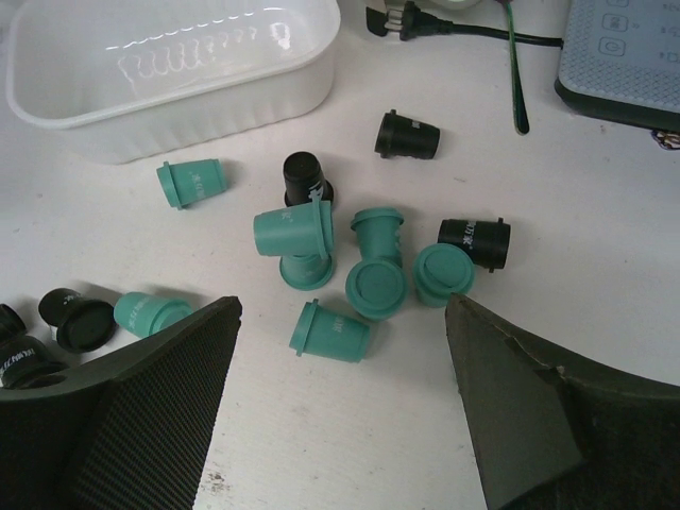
### Depth to the spot at (11, 243), please. In millimeters, please. Answer in JSON.
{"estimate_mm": 315}

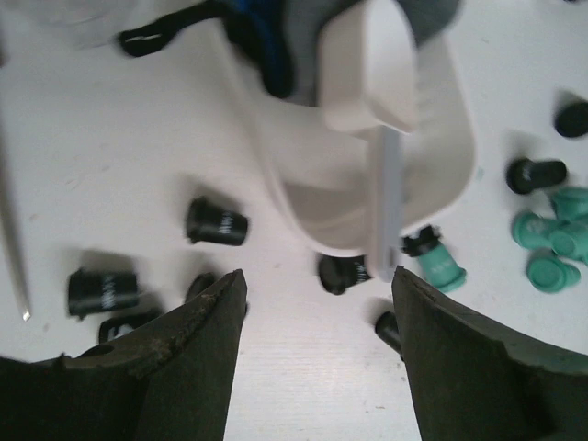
### Depth to the spot at (430, 176), please. In millimeters, please. Answer in JSON.
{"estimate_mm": 306}

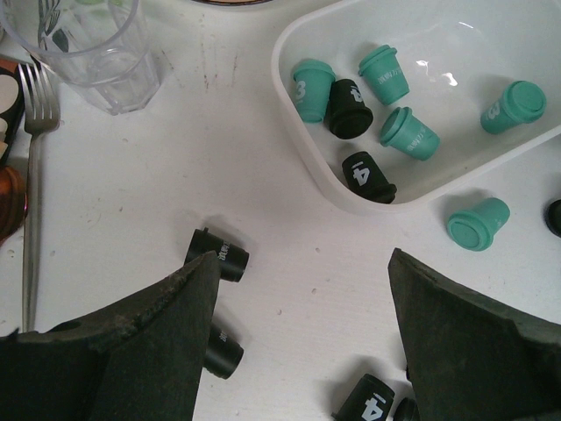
### Depth to the spot at (343, 45), please. In millimeters, please. Answer in JSON.
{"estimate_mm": 299}

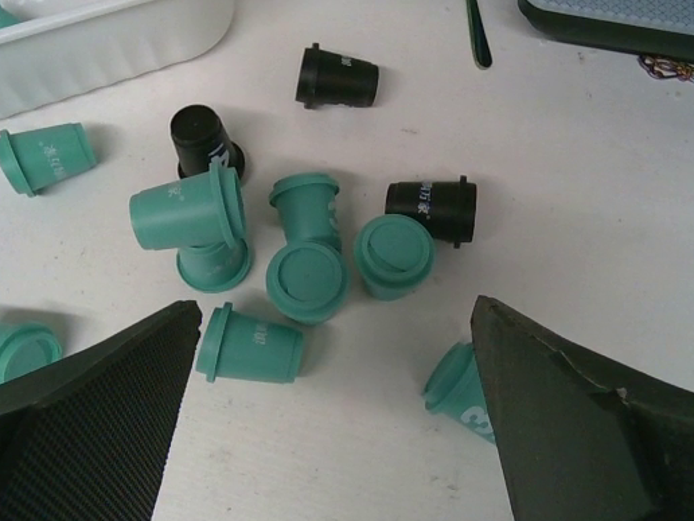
### Depth to the spot at (26, 423), please. In millimeters, please. Answer in JSON.
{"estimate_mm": 71}

